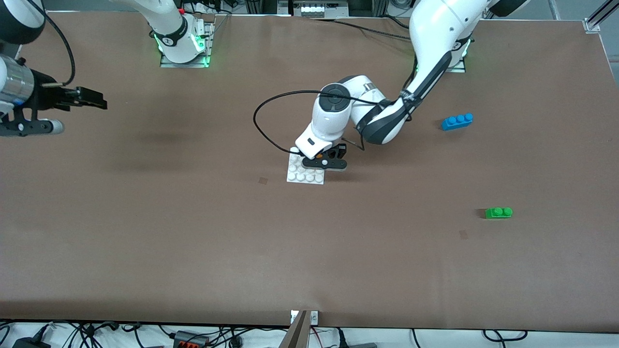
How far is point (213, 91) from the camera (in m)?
1.229
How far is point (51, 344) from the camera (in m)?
0.955
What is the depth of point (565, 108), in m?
1.202
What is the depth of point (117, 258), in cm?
102.5
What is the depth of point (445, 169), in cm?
112.1
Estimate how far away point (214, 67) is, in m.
1.265
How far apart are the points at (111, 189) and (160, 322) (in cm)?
48.5
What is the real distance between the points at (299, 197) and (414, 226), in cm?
40.1
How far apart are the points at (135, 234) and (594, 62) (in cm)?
186.5
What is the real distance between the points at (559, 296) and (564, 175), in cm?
41.5
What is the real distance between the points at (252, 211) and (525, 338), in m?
0.931
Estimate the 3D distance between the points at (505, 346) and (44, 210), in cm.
155.1
